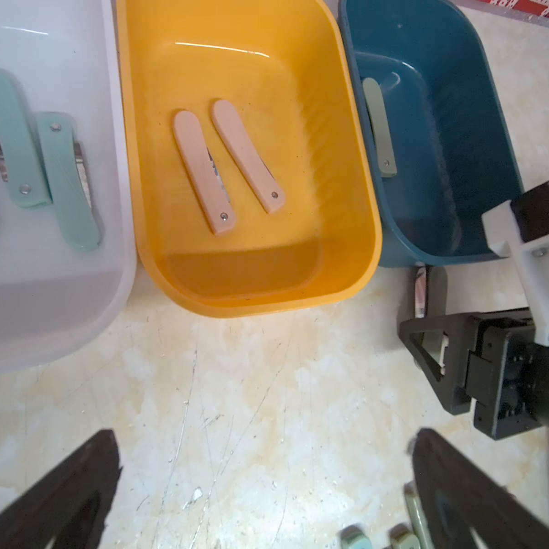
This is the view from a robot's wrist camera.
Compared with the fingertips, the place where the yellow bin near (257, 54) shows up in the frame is higher.
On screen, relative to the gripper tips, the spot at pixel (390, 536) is lower.
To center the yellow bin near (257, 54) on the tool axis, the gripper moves 0.003 meters to the left and 0.128 meters up.
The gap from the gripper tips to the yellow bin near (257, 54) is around 0.310 meters.
